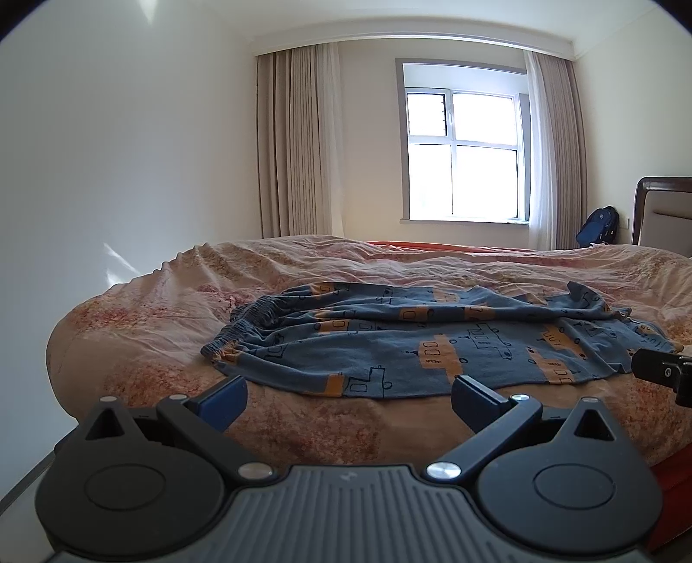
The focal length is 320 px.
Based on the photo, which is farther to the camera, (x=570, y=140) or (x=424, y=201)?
(x=424, y=201)

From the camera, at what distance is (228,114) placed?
214.5 centimetres

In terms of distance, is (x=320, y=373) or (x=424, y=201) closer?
(x=320, y=373)

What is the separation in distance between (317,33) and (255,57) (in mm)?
657

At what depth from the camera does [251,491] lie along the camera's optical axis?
52 mm

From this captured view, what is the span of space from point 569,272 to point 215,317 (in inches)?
30.08

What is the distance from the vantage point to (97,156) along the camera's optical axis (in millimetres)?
1010

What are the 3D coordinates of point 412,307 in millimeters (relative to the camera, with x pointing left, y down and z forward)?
(-83, 9, 416)

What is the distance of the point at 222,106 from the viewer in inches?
80.06

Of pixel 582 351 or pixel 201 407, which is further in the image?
pixel 582 351

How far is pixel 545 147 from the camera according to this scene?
2328 mm

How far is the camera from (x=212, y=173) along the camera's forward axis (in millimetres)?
2064

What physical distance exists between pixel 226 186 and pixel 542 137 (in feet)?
9.266

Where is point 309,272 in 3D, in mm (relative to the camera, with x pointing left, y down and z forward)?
(81, -56, 636)

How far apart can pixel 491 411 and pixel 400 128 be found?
3053 millimetres

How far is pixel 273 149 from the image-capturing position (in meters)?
2.709

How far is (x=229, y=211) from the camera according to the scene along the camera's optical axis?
7.743 feet

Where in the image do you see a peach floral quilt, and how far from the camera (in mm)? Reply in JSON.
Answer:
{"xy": [151, 312], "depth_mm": 418}

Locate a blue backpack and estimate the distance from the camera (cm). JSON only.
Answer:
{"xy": [598, 225], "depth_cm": 199.8}
